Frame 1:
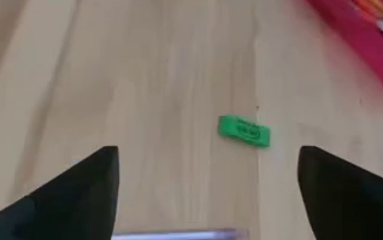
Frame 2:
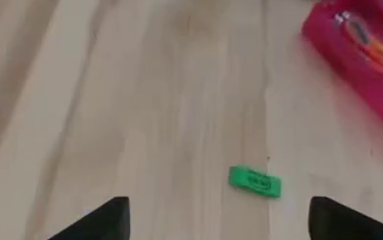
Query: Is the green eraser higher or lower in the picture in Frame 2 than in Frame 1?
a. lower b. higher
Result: a. lower
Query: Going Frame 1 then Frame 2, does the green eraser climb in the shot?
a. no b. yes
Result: a. no
